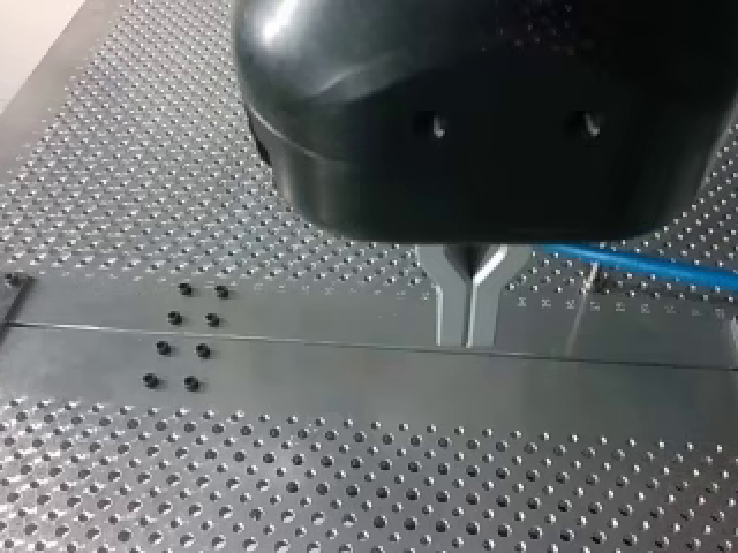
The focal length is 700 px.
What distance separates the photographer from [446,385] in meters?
0.518

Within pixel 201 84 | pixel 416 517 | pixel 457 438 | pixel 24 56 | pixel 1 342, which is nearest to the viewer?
pixel 416 517

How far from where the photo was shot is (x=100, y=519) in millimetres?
459

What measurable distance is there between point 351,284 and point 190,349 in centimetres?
13.8

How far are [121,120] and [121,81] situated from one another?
0.072 metres

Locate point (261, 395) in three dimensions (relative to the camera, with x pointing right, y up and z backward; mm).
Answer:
(-78, -87, -518)

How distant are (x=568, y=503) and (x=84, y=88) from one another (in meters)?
0.655

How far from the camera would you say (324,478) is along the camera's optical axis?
0.472m

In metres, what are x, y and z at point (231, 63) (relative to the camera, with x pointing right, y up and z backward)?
(-0.155, 0.242, -0.817)

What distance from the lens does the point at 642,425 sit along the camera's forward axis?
0.489 m

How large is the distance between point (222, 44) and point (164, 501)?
56.5cm

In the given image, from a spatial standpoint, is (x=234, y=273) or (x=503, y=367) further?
(x=234, y=273)

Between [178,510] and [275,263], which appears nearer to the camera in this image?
[178,510]

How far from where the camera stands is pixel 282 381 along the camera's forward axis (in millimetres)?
525

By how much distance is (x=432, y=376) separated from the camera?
52.3 cm

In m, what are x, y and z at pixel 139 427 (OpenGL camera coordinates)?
(-0.161, -0.107, -0.504)

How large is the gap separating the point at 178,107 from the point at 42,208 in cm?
18.2

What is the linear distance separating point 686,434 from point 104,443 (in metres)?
0.408

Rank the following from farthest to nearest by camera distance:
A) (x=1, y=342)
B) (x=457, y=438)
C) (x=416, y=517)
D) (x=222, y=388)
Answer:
1. (x=1, y=342)
2. (x=222, y=388)
3. (x=457, y=438)
4. (x=416, y=517)

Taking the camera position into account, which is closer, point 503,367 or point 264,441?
point 264,441

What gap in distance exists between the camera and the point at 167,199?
2.181 ft

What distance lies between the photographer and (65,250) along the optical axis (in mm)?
625

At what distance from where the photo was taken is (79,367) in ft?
1.770
